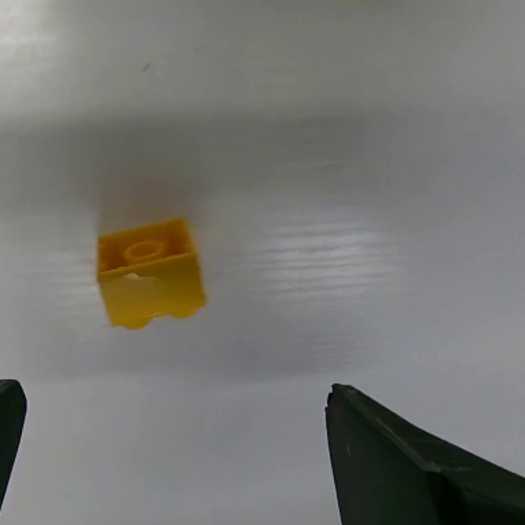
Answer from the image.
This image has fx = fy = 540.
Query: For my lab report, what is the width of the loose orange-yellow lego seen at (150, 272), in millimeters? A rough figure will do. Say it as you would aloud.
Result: thirty-one millimetres
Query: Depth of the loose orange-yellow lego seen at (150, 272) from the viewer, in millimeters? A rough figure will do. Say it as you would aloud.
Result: one hundred sixty-four millimetres
